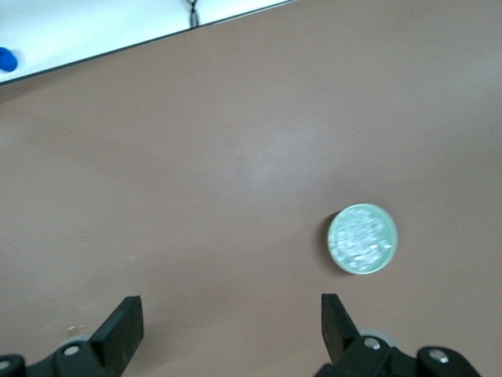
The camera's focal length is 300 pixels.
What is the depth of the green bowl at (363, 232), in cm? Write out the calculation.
Physical span ≈ 13.5 cm
Edges: (362, 203), (362, 273)
Span in pixels = 273 − 203 = 70 px
Distance from the camera = focal length × physical span / span in pixels = 300 × 13.5 / 70 = 57.9 cm
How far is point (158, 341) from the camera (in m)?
0.578
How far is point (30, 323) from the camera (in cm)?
55.4
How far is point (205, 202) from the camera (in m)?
0.600
